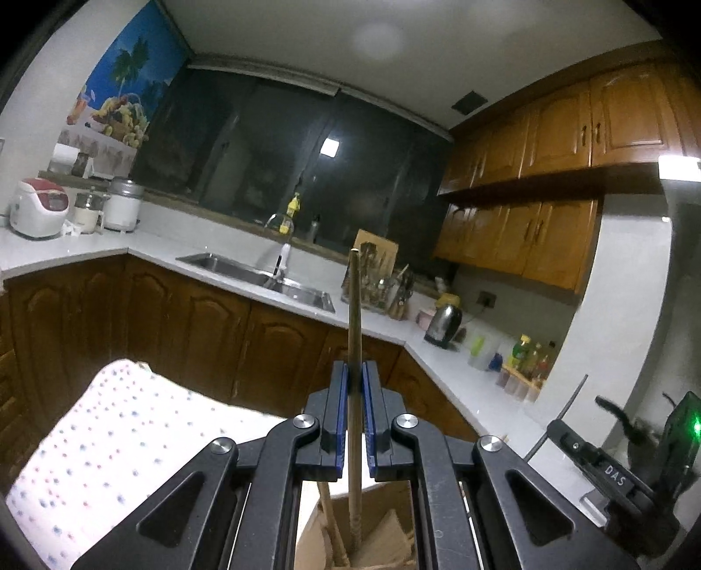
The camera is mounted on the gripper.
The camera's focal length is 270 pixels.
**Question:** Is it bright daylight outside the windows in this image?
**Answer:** No, it is dark.

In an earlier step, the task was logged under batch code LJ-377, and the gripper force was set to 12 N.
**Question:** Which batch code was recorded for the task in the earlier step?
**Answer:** LJ-377

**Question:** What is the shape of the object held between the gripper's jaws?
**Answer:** The object is long, thin and straight, like a rod.

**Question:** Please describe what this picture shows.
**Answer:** The picture shows a kitchen with wooden cabinets, pale countertops and a metal sink, viewed from behind a black gripper that holds a slender wooden stick upright above an open cardboard box.

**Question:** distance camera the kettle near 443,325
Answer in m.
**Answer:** roughly 1.36 meters

